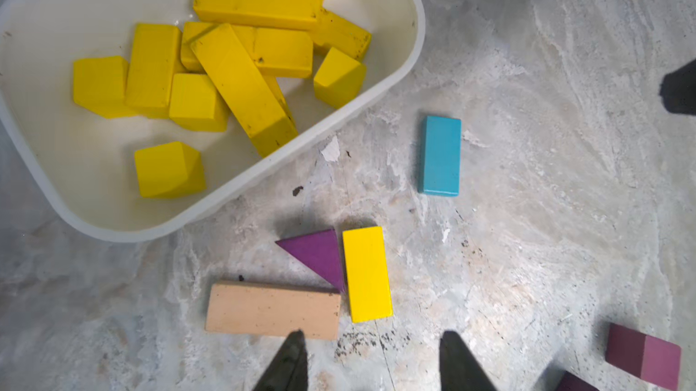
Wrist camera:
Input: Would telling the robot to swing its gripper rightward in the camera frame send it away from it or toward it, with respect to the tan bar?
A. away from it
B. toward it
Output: A
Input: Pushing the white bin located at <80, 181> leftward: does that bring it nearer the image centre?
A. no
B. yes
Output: A
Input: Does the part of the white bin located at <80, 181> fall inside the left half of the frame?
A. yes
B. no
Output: A
